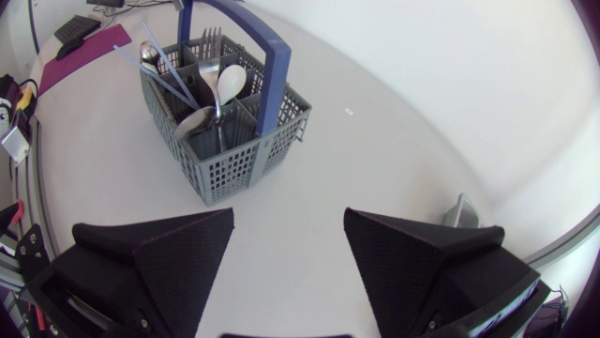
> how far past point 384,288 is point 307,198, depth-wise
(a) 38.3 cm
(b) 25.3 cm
b
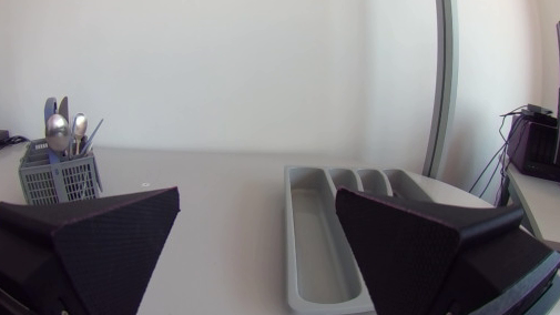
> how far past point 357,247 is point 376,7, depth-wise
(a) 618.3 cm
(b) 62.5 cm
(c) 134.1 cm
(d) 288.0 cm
b
